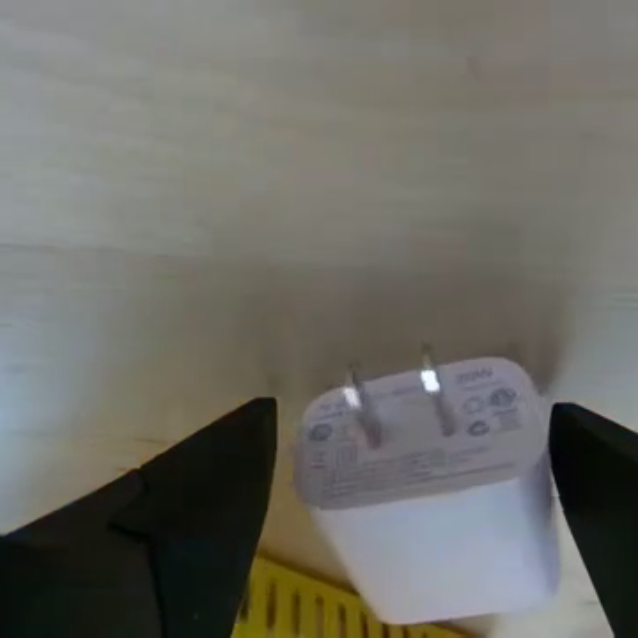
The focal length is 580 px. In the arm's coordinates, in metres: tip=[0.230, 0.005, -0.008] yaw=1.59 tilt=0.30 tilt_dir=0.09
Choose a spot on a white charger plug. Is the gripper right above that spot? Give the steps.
White charger plug: at (433, 479)
Going straight down, the gripper lands at: (411, 424)
Gap right in the image ≈ 0.001 m
Gap up in the image ≈ 0.008 m (as if seen from straight overhead; perspective puts the point's pixel below the landing spot)
Image right, in the arm's axes = (cos(yaw), sin(yaw)) = (cos(1.59), sin(1.59)) = (-0.019, 1.000)
Image up, in the arm's axes = (-sin(yaw), cos(yaw)) = (-1.000, -0.019)
Move = gap right × image right + gap up × image up = 0.001 × (-0.019, 1.000) + 0.008 × (-1.000, -0.019) = (-0.008, 0.001) m
New position = tip + move = (0.230, 0.005) + (-0.008, 0.001) = (0.222, 0.006) m
Distance to move = √((-0.008)² + 0.001²) = 0.008 m
Lined up (within 0.02 m)? 0.008 < 0.02, so yes
